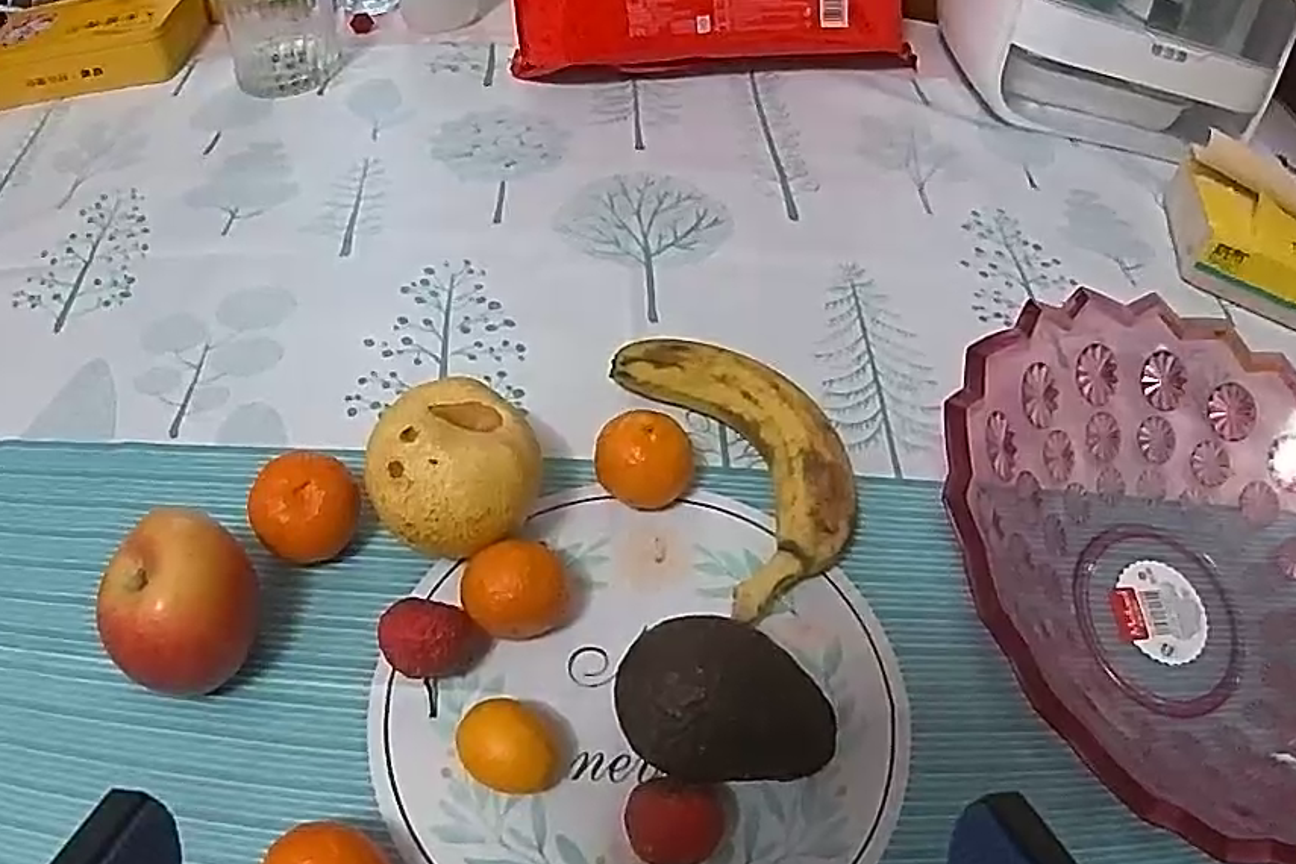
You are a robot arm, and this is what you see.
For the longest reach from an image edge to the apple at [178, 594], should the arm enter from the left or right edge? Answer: Right
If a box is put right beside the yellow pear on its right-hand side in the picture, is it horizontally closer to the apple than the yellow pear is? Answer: No
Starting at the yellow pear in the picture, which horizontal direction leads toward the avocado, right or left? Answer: Right
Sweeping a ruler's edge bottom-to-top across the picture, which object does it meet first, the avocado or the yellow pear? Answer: The avocado
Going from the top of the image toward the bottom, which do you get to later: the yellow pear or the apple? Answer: The apple
